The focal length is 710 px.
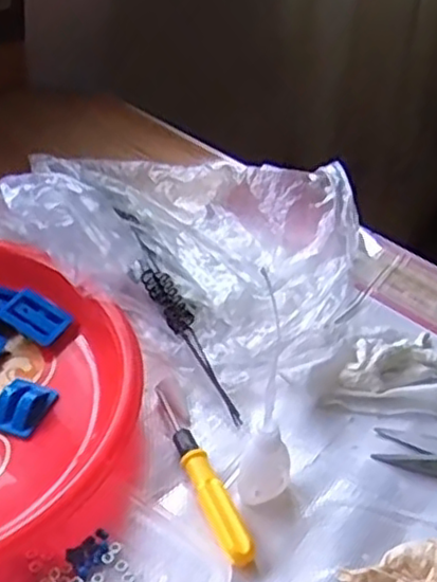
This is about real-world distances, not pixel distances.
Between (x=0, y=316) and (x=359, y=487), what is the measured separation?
0.943 ft

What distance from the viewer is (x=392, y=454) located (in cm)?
46.3

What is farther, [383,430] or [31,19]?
[31,19]

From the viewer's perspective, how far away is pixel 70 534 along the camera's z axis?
0.41 meters

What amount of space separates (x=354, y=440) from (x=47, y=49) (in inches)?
24.52

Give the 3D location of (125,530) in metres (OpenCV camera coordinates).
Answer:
(-0.056, 0.143, 0.415)

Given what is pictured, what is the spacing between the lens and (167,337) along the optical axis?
0.53 meters

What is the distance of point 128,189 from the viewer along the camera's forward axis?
625 mm

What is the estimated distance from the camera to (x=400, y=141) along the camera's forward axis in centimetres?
153.5

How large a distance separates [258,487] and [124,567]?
3.66 inches

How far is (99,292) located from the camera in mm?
530

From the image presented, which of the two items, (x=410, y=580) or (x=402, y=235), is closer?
(x=410, y=580)

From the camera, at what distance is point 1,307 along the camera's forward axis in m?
0.55

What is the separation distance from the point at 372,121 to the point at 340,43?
23.9cm

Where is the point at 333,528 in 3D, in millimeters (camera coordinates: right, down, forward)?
(71, 146, 420)

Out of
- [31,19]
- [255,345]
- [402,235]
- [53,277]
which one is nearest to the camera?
[255,345]

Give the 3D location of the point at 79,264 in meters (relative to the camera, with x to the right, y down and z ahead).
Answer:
(-0.099, -0.018, 0.523)

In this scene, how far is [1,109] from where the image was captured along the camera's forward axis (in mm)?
813

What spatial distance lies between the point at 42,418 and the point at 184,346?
11.3 centimetres

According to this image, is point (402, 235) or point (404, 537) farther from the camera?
point (402, 235)

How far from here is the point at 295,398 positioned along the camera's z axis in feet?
1.58

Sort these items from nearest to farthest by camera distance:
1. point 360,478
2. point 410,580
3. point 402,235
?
point 410,580 < point 360,478 < point 402,235

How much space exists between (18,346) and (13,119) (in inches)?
13.89
